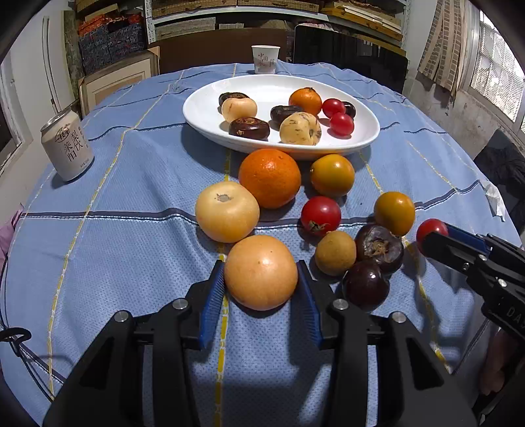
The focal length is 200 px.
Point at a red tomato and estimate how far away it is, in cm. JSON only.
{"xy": [321, 212], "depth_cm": 13.1}
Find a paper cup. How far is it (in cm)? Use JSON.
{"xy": [265, 55], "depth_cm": 38.2}
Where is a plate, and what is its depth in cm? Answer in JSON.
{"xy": [270, 91], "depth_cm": 29.9}
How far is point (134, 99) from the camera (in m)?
0.35
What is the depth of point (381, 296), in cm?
9.8
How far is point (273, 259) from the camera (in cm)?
10.3
